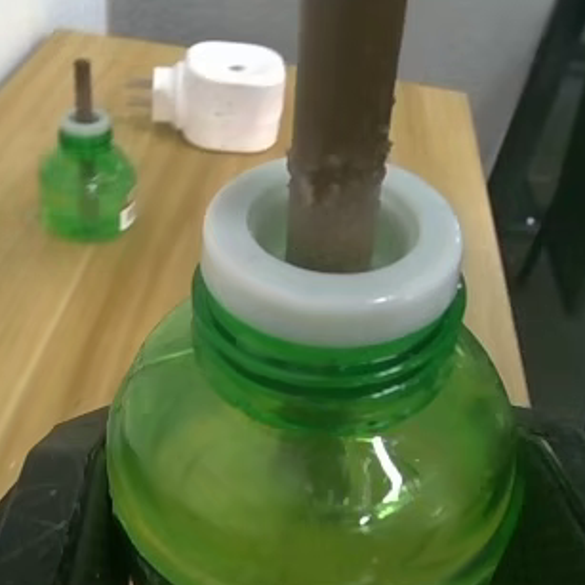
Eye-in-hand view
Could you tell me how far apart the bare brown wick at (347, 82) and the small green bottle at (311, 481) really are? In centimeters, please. 3 cm
